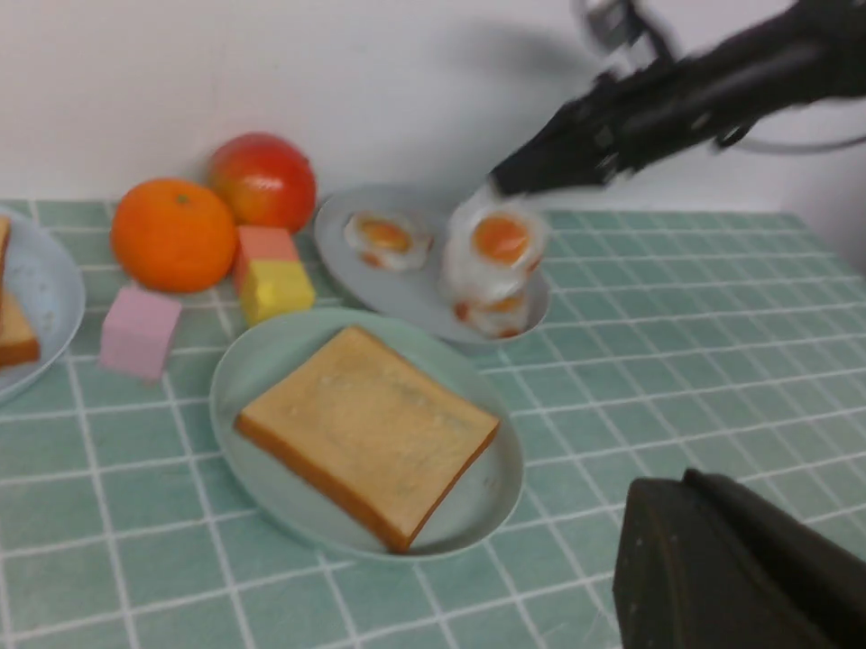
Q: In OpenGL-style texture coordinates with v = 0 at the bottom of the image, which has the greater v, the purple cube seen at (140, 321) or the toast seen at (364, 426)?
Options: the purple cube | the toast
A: the purple cube
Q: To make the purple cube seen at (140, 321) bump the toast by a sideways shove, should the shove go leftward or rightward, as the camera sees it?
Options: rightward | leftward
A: rightward
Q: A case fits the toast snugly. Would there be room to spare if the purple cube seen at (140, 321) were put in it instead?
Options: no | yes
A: yes
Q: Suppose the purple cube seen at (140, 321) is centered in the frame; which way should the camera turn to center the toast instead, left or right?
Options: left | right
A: right
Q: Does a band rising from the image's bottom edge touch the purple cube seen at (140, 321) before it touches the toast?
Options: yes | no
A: no
